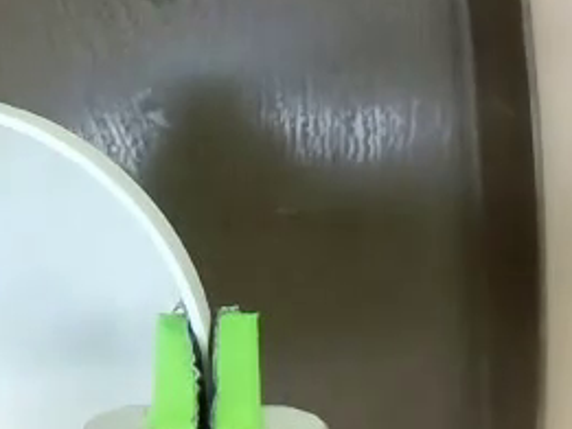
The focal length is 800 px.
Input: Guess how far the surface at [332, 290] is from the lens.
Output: 30.8 cm
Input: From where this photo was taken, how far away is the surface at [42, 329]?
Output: 17.8 cm
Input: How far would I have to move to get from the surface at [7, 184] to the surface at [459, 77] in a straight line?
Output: 18.4 cm
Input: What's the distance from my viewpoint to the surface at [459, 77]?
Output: 29.2 cm
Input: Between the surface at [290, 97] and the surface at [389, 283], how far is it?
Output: 8.1 cm
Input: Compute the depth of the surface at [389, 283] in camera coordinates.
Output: 30.6 cm
